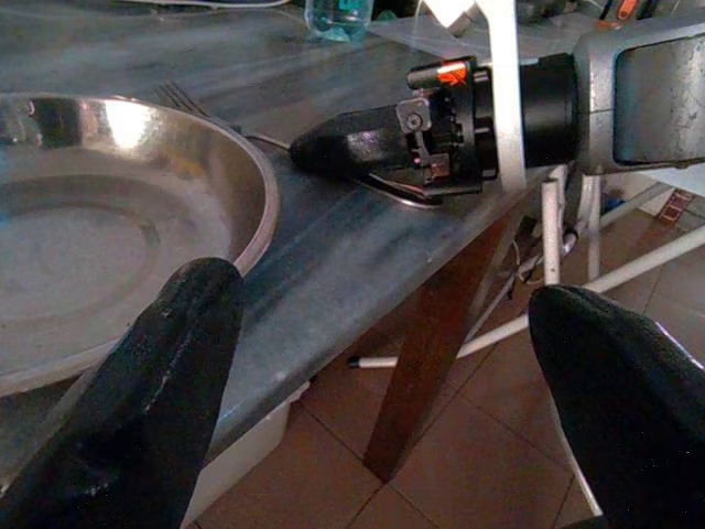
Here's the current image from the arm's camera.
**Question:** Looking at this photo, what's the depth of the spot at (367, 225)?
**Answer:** 203 millimetres

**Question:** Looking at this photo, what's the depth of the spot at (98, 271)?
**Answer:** 159 millimetres

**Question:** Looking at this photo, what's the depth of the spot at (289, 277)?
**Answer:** 173 millimetres

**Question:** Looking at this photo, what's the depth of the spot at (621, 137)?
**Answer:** 165 millimetres

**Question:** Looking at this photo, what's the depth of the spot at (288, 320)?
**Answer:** 156 millimetres

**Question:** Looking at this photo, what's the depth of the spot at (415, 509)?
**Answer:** 795 millimetres

